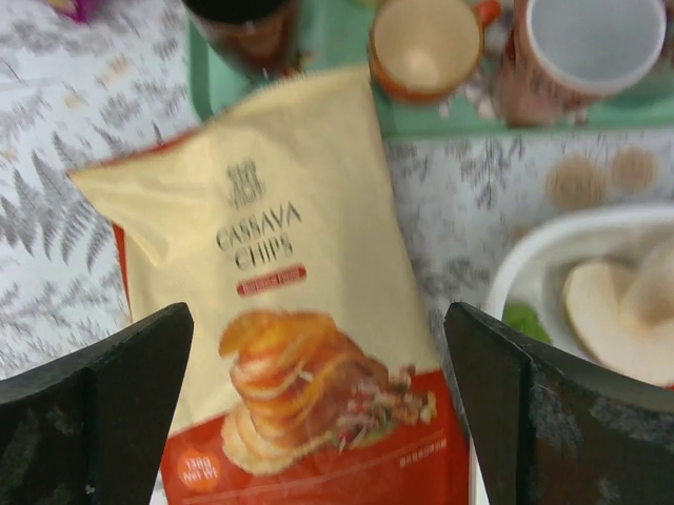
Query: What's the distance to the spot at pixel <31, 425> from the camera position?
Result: I'd estimate 6.8 cm.
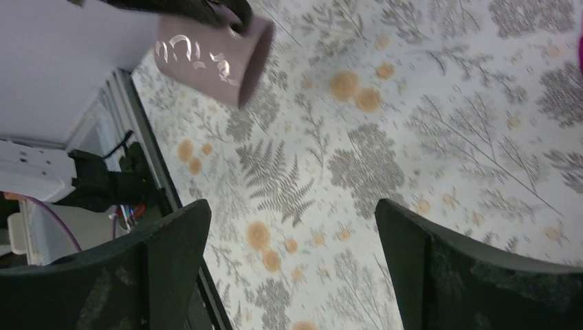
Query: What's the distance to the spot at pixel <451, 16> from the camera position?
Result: I'd estimate 32.5 cm.
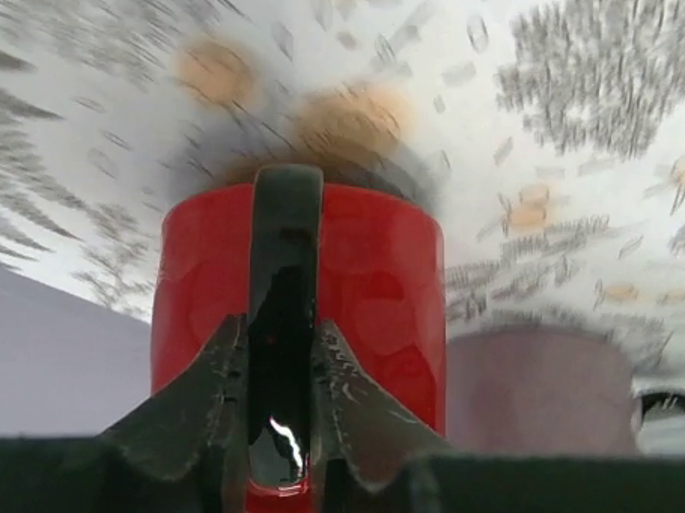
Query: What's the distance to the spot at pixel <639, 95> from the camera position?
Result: I'd estimate 16.4 cm.
